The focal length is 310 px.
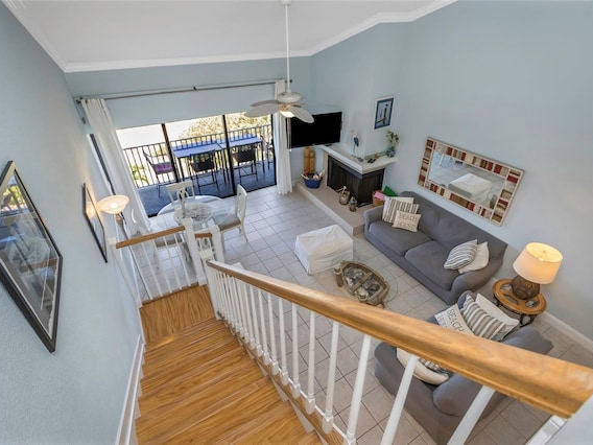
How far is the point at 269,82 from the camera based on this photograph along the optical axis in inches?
213

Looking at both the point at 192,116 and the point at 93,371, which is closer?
the point at 93,371

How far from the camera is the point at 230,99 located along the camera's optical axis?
5312 millimetres

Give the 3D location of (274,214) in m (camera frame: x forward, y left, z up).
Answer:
(5.95, 0.42, 0.15)

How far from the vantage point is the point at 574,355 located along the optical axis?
3296mm

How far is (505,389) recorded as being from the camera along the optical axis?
20.4 inches

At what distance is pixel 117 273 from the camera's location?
3.08 metres

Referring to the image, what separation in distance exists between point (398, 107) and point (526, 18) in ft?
6.34

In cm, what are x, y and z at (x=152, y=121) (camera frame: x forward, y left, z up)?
(496, 224, 158)

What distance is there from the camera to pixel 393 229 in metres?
4.64

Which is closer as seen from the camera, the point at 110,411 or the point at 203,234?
the point at 110,411

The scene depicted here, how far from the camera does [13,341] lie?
1016 mm

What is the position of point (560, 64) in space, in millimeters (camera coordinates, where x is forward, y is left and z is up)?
(2980, -2614, 1568)

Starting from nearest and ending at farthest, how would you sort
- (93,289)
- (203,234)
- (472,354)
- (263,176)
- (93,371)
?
(472,354)
(93,371)
(93,289)
(203,234)
(263,176)

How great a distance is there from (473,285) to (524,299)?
0.51m

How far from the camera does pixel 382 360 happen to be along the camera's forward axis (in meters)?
2.70

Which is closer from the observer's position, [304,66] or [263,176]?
[304,66]

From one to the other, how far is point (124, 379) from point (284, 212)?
4.14m

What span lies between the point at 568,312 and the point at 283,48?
5321 millimetres

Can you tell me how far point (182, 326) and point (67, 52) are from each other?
3358mm

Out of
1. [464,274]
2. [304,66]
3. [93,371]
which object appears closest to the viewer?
[93,371]

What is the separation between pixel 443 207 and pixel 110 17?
4.56 m

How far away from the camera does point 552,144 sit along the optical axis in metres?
3.20
